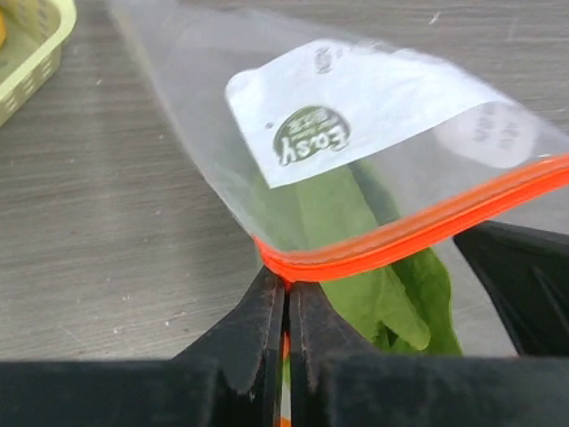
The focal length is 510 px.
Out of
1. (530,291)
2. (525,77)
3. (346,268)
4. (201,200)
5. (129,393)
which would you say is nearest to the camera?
(129,393)

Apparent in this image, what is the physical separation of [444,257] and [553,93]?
8.39 inches

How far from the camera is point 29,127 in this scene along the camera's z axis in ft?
1.090

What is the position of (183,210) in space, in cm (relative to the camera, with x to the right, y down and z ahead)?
(-7.2, -0.2, 36.7)

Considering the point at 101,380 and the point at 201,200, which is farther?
the point at 201,200

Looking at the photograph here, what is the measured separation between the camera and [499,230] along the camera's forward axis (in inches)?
8.39

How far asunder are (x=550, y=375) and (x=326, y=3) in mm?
421

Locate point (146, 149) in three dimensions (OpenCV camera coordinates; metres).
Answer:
(-0.096, -0.045, 0.359)

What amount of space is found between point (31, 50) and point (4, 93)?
0.092 m

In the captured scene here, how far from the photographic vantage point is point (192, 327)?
0.368 m

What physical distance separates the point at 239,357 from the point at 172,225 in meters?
0.292

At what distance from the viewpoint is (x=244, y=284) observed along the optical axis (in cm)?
38.3

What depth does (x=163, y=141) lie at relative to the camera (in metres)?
0.364

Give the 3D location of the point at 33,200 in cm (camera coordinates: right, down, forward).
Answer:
(-16.3, -0.8, 33.2)

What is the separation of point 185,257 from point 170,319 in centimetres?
4.4

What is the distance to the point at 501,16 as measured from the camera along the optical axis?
1.586 ft

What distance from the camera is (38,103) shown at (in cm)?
33.4

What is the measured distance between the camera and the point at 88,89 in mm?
346

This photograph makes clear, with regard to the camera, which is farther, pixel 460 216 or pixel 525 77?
pixel 525 77

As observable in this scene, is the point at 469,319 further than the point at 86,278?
Yes

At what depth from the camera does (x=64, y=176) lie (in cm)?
33.9

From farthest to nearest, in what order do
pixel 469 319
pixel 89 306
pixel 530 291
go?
1. pixel 469 319
2. pixel 89 306
3. pixel 530 291

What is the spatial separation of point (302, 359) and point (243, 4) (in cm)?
36.0
